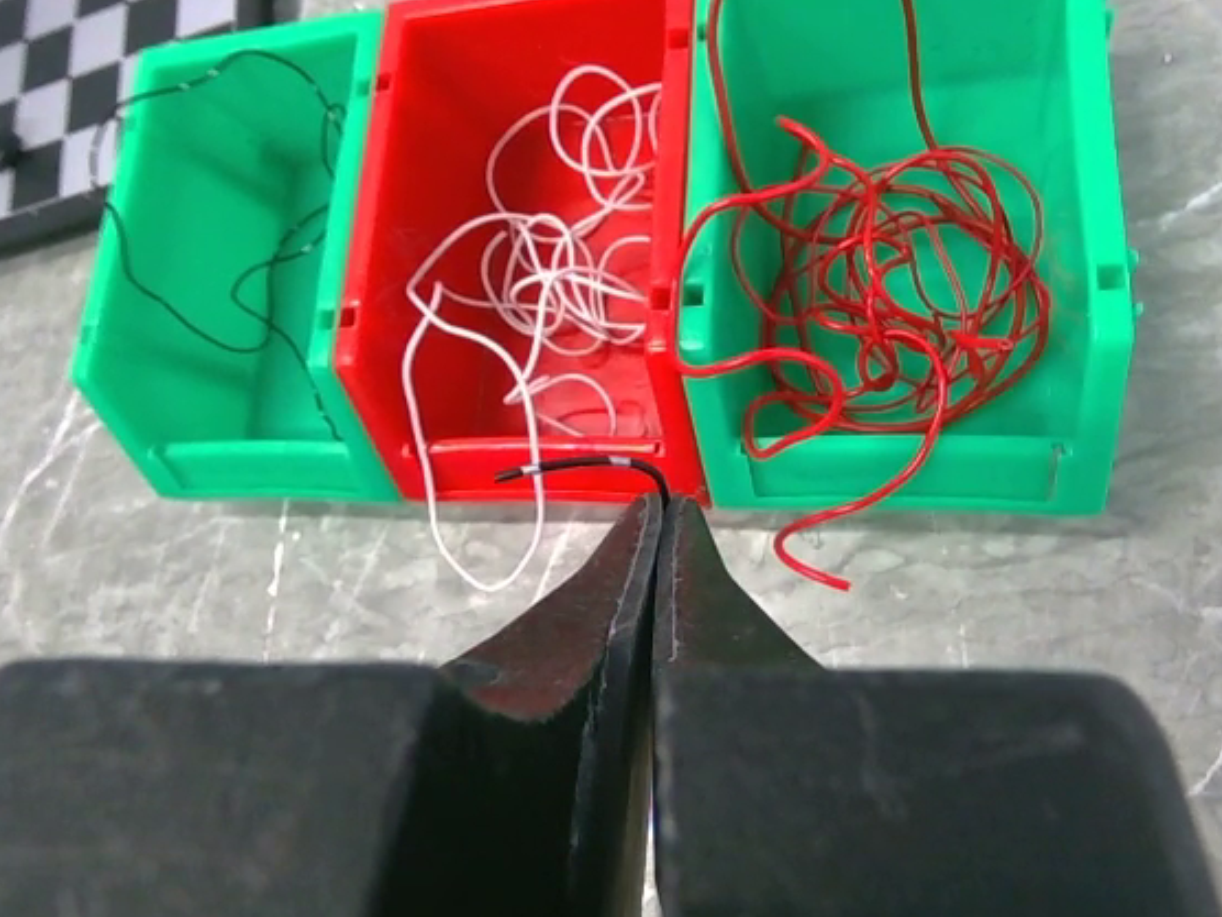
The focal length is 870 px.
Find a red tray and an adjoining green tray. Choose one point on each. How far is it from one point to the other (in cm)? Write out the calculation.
Red tray: at (475, 56), depth ≈ 32.6 cm
Adjoining green tray: at (223, 161), depth ≈ 37.9 cm
Gap in the image plane ≈ 12.8 cm
Depth gap = 37.9 − 32.6 = 5.3 cm
Straight-line distance = √(gap in the image plane² + depth gap²) = √(12.8² + 5.3²) = 13.9 cm
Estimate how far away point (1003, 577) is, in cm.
28.5
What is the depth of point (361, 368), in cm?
28.8
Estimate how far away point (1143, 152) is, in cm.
30.3
